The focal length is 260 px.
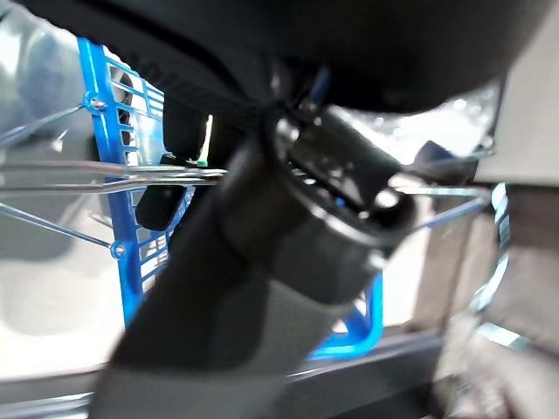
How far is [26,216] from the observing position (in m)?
0.412

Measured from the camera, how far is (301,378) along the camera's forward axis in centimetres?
56.6

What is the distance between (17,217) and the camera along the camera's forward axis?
1.337 ft

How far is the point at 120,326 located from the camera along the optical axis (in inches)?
19.90

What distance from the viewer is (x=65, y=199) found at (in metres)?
0.433

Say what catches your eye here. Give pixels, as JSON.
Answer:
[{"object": "metal handle", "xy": [88, 166]}]

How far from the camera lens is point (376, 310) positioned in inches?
10.45
